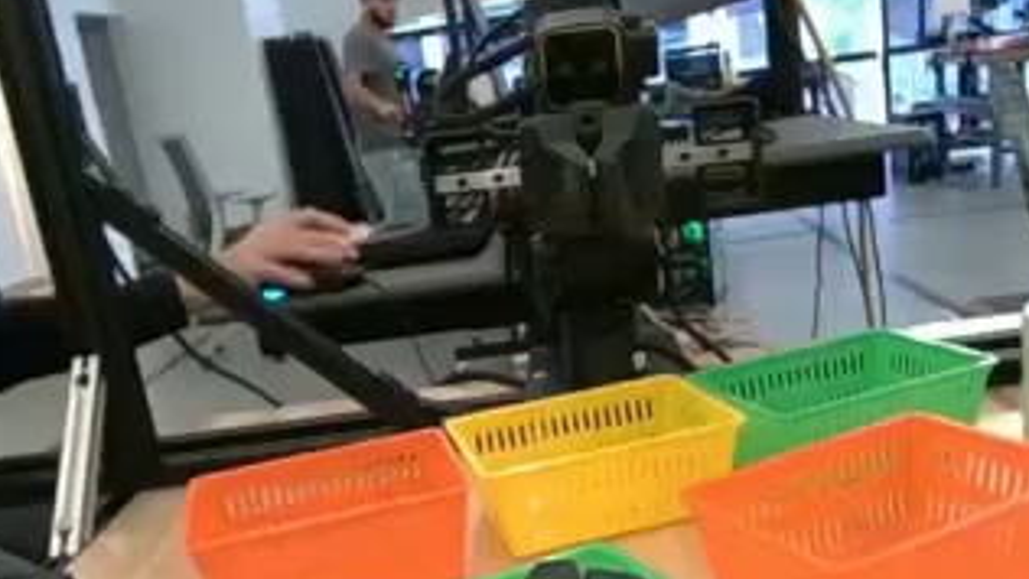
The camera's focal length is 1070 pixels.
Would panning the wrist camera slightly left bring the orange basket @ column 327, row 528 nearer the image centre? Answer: Yes.
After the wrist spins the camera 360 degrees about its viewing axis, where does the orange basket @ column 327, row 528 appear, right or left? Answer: Left.
